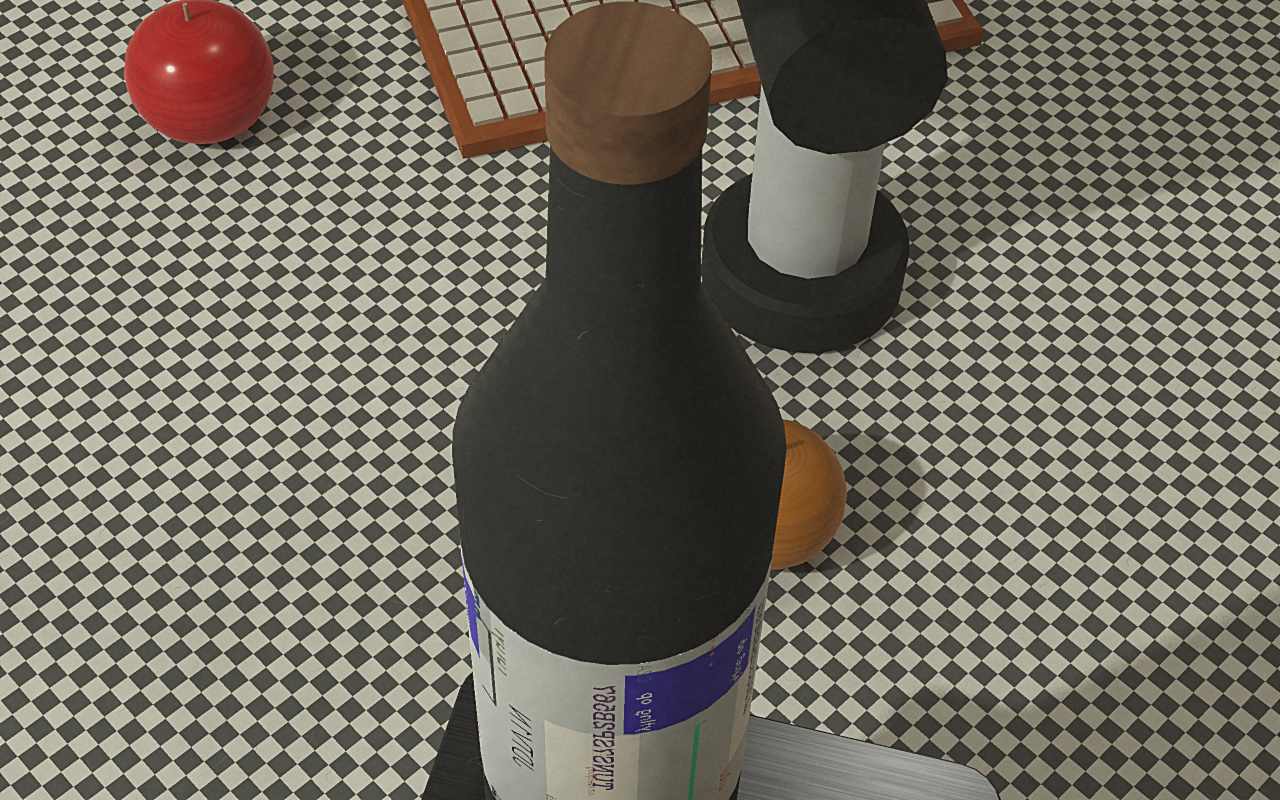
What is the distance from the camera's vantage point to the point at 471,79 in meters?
1.002

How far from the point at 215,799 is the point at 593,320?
46.4cm

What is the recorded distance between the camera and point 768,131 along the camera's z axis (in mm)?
842

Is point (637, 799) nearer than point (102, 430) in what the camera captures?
Yes

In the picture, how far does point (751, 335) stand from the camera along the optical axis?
91.1cm

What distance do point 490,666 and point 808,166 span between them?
0.430 meters

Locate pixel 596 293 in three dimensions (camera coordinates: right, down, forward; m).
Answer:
(-0.008, -0.021, 0.362)

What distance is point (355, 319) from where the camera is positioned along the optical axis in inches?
36.25

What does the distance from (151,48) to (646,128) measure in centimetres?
67.6

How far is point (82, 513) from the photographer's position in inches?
33.37

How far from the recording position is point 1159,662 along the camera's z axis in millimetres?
813

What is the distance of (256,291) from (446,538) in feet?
0.585

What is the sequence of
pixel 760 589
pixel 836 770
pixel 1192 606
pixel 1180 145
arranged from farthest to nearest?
pixel 1180 145 → pixel 1192 606 → pixel 836 770 → pixel 760 589

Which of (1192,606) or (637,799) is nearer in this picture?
(637,799)

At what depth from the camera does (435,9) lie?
3.411ft

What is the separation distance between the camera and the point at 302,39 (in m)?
1.044

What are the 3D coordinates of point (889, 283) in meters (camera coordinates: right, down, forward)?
(0.120, -0.056, 0.899)
